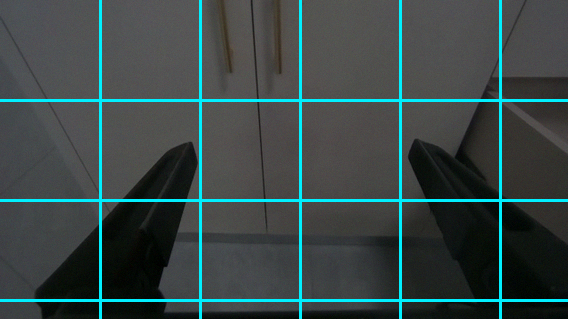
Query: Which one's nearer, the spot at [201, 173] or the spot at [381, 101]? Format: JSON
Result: {"value": "spot at [381, 101]"}
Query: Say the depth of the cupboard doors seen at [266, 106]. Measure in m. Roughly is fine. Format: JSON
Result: {"value_m": 0.54}
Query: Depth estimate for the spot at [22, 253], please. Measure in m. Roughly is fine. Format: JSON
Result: {"value_m": 0.53}
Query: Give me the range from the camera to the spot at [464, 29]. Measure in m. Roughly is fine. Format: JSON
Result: {"value_m": 0.45}
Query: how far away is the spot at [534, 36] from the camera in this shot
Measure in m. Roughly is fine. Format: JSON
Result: {"value_m": 0.46}
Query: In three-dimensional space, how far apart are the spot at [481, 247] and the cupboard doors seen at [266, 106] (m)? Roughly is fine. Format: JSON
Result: {"value_m": 0.48}
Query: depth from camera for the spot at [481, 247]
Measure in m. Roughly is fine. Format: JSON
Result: {"value_m": 0.08}
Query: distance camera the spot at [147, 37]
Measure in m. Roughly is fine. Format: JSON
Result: {"value_m": 0.46}
